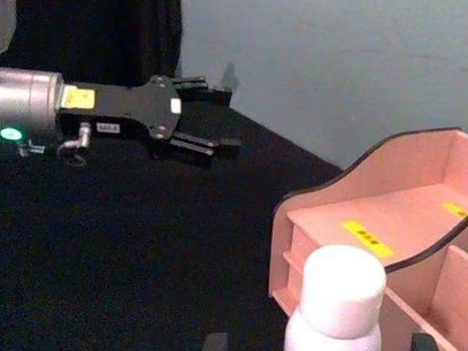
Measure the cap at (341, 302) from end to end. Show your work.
Real size ≈ 4.0 cm
Edges: (338, 337), (347, 245)
Size in pixels = √((347 - 338)² + (337 - 245)²) = 92 px
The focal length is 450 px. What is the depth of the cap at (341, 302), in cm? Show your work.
Depth = focal length · real size / size in pixels = 450 · 4.0 / 92 = 19.6 cm
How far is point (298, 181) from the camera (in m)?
0.61
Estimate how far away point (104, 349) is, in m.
0.32
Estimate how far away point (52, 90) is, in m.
0.36
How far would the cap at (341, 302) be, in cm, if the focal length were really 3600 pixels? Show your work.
Depth = focal length · real size / size in pixels = 3600 · 4.0 / 92 = 156.5 cm
